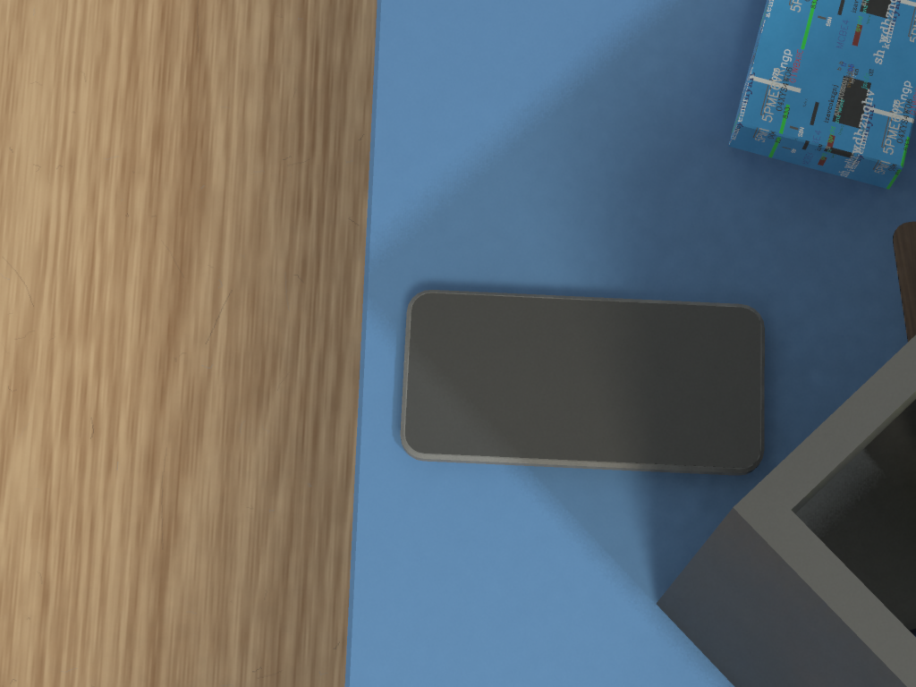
the phone located at 583,383 observed depth: 86.1 cm
farther from camera (the surface at 199,397 vs the surface at 676,588): the surface at 199,397
the surface at 12,352 to the phone located at 583,383 straight line: 77.3 cm
shallower of the surface at 12,352 and the surface at 619,301: the surface at 619,301
the surface at 849,430 depth (from camera): 63.9 cm
the surface at 434,417 range from camera: 85.6 cm
